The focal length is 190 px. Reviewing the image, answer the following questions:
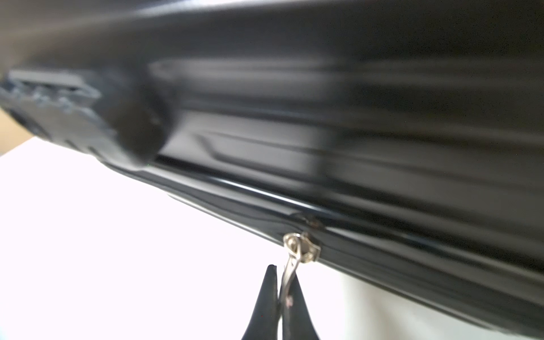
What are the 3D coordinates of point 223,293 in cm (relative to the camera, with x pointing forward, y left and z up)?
(16.3, 4.2, -10.0)

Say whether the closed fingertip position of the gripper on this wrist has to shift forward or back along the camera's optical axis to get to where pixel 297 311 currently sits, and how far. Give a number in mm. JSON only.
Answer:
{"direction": "back", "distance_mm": 29}

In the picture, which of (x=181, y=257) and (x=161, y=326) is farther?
(x=181, y=257)

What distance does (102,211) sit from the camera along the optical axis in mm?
246

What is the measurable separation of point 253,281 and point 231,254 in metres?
0.03

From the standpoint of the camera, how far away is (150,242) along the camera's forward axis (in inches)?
8.13

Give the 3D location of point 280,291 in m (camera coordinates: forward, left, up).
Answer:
(0.079, -0.003, -0.048)

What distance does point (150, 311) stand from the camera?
6.53 inches

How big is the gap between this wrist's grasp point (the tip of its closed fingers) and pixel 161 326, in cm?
13.3

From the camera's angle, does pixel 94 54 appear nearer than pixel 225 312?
Yes

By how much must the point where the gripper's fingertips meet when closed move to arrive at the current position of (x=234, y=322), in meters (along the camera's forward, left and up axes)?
(0.054, 0.031, -0.062)

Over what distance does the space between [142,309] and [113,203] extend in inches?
5.74

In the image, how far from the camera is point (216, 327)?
5.91 inches

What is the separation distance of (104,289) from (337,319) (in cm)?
21.7

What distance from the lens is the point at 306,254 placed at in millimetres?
88

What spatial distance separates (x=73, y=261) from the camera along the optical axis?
0.692 ft

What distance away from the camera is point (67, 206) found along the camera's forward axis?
0.26 meters

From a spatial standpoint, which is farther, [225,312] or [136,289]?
[136,289]

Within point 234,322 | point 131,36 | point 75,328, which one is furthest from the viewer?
point 75,328

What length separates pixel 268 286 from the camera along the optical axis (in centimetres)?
7.8

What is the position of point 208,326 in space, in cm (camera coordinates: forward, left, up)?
(15.2, 5.2, -11.7)

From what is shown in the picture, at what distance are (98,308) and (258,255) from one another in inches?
6.13

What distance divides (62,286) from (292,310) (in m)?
0.27

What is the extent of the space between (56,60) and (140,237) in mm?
203

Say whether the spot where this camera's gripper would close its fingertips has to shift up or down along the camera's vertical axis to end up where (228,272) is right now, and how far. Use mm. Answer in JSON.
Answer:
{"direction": "down", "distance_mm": 37}

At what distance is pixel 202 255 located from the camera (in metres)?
0.19

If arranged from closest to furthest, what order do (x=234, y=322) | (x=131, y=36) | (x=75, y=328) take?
1. (x=131, y=36)
2. (x=234, y=322)
3. (x=75, y=328)
